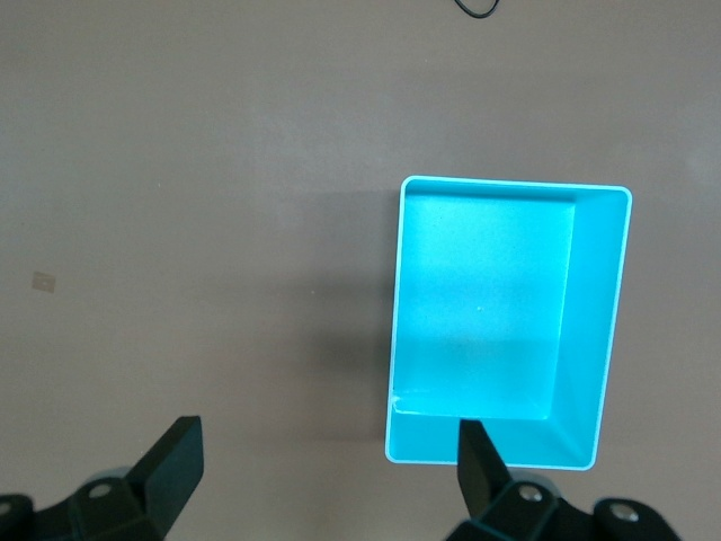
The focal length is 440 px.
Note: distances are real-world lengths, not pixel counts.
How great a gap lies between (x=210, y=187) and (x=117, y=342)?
0.791 ft

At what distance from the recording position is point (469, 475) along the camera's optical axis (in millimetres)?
131

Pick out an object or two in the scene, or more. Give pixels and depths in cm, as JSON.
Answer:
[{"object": "bin", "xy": [596, 328], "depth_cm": 49.5}]

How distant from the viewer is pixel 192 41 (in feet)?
1.70

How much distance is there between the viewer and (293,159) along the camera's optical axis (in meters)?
0.54

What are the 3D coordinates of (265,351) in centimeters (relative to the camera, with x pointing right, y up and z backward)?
(-12.9, -10.4, -57.4)

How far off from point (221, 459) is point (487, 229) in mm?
471

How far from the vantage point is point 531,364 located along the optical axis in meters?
0.57

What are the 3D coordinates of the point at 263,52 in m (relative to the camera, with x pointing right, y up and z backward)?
(-0.121, 0.264, -0.521)

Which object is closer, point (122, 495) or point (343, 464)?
point (122, 495)

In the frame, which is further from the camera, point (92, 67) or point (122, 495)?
point (92, 67)

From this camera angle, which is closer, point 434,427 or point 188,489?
point 188,489

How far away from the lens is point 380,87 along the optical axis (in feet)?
1.72

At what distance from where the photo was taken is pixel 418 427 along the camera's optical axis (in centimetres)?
55.0

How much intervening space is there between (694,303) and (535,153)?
287mm

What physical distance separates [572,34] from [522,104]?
0.323 ft

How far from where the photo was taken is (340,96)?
52.7 cm

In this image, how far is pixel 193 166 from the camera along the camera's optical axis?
1.773 ft
